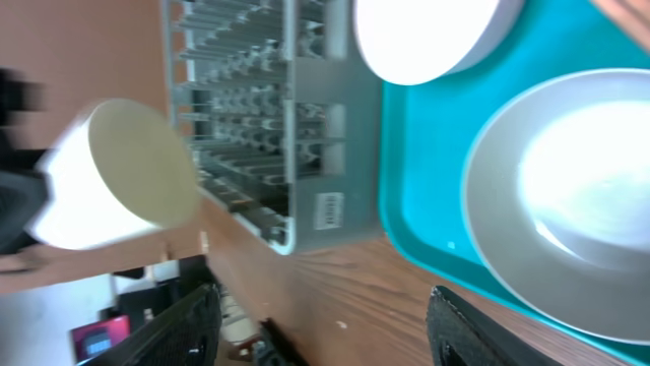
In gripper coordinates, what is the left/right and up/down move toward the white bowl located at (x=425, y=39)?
2.7 inches right, 2.6 inches up
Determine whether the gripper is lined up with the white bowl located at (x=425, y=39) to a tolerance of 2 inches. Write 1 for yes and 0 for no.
0
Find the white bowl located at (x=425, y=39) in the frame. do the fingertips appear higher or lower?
lower
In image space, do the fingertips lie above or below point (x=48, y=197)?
below
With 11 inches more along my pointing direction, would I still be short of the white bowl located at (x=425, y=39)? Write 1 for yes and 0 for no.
0
